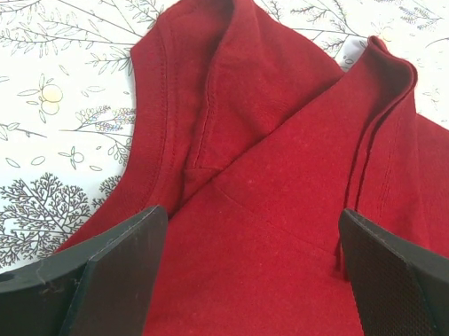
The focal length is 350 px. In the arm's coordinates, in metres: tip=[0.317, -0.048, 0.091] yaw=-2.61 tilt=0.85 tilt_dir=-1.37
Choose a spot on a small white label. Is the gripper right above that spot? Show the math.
Small white label: pixel (353, 50)
Going straight down, the gripper lands at: (216, 195)
Offset right in the picture ≈ 0.100 m
Offset up in the picture ≈ 0.095 m
Picture right, in the arm's axes = (cos(yaw), sin(yaw)) = (cos(-2.61), sin(-2.61)) = (-0.862, -0.507)
Picture up, in the arm's axes = (-sin(yaw), cos(yaw)) = (0.507, -0.862)
Move = offset right · picture right + offset up · picture up = 0.100 · (-0.862, -0.507) + 0.095 · (0.507, -0.862) = (-0.038, -0.133) m
Target = tip + move = (0.317, -0.048) + (-0.038, -0.133) = (0.279, -0.181) m
Distance to move = √((-0.038)² + (-0.133)²) = 0.138 m
Lined up (within 0.02 m)? 0.138 ≥ 0.02, so no
